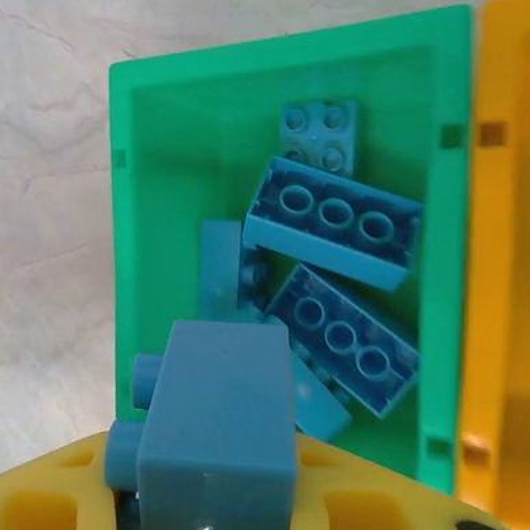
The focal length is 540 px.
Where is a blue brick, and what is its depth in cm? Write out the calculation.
Position in the image: (218, 438)
Edge pixels: (136, 454), (296, 454)
Span in pixels = 296 − 136 = 160 px
True span ≈ 1.9 cm
Depth = focal length × true span ÷ span in pixels = 540 × 1.9 ÷ 160 = 6.4 cm
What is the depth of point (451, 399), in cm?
15.1
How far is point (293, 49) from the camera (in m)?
0.166
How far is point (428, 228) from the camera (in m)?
0.151
